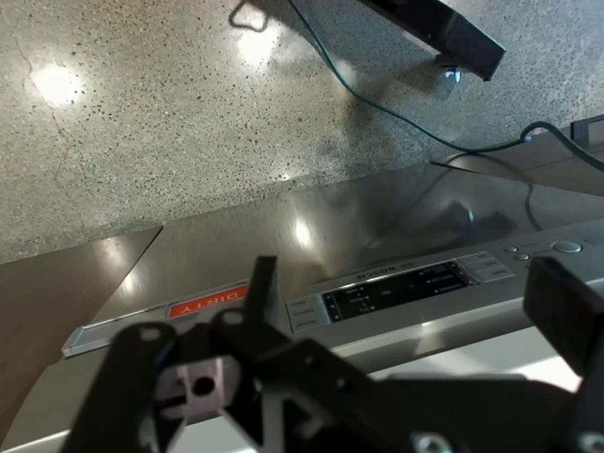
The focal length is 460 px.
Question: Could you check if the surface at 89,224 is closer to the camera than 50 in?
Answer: yes

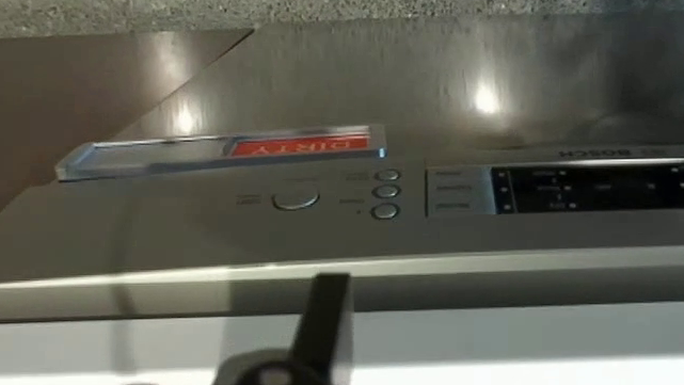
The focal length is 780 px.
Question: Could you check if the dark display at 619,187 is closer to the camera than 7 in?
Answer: no

